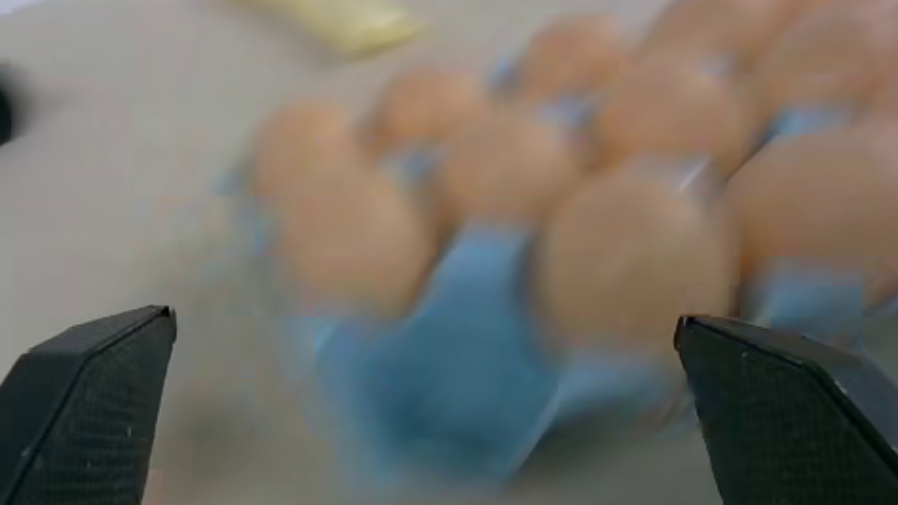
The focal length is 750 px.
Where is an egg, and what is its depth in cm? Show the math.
Location: (635, 253)
Edge pixels: (536, 248), (735, 276)
Apparent size = √((735 - 536)² + (276 - 248)²) = 201 px
Real size ≈ 3.7 cm
Distance from the camera = focal length · real size / apparent size = 750 · 3.7 / 201 = 13.8 cm
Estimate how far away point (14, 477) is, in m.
0.061
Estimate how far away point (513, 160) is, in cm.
16.5
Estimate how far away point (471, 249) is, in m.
0.155
